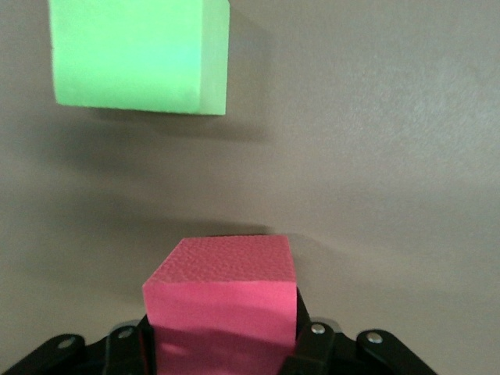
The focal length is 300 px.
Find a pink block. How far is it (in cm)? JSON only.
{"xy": [221, 296], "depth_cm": 11.0}
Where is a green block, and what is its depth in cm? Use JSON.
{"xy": [143, 55], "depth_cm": 10.4}
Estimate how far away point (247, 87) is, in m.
0.17
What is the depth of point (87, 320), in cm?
21.1
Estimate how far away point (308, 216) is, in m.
0.18
